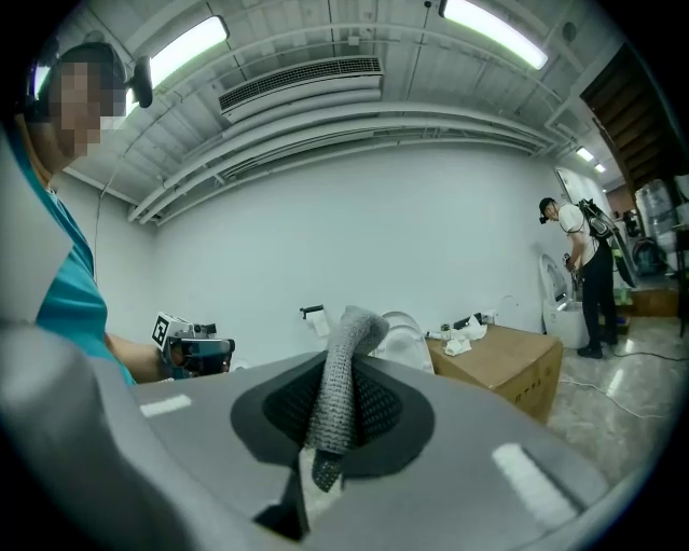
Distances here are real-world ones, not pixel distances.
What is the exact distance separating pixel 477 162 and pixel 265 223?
2455 mm

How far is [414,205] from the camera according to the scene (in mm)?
1341

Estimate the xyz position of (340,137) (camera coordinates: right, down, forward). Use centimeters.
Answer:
(-3.6, -132.7, 128.5)

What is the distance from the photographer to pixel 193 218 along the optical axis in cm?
147.1

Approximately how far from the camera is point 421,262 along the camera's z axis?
1278mm

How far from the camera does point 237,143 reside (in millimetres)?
983

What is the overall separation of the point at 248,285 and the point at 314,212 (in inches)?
34.46

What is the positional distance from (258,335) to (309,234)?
99.2 centimetres

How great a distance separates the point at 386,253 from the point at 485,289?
98.5 centimetres

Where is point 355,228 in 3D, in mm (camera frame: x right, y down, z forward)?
(91, -400, 1342)

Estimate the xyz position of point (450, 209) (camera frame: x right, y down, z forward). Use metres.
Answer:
(0.996, -0.613, 1.321)

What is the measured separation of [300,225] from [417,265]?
1.059 metres

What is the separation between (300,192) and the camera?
1.417 metres

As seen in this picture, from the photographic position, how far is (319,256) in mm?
1331

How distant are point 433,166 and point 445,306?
1.401 meters

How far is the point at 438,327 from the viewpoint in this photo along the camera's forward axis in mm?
1209

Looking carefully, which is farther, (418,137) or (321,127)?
(418,137)

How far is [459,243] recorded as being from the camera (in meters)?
1.280

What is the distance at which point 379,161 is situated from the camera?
1418mm

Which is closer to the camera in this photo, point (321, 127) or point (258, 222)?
point (321, 127)
